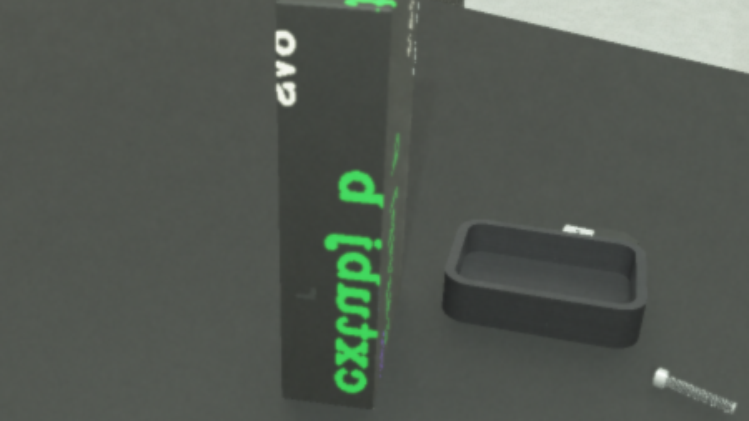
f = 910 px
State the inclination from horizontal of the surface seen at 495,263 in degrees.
0°.
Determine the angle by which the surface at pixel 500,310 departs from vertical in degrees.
0°.
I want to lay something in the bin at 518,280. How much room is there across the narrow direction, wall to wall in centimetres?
4.2cm.
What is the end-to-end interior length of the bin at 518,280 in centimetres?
6.3cm.
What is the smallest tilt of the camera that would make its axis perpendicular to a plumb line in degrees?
28°.
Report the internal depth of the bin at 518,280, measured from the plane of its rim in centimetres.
1.3cm.
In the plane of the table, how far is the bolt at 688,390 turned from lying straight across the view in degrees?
36°.
